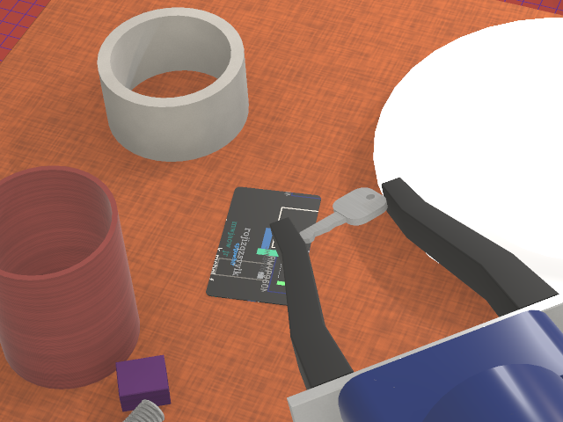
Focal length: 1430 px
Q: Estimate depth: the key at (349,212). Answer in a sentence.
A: It's 62.9 centimeters away.
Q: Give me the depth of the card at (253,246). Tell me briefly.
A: 84.6 centimeters or so.
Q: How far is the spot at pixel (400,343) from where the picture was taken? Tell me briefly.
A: Roughly 79.6 centimeters.
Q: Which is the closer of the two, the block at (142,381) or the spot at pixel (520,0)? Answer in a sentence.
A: It's the block at (142,381).
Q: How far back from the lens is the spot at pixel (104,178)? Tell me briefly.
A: 89.0 centimeters, roughly.
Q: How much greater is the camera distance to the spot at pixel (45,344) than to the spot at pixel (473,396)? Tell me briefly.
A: 28.1 centimeters farther.
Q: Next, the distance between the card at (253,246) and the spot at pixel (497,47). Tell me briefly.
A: Roughly 21.8 centimeters.
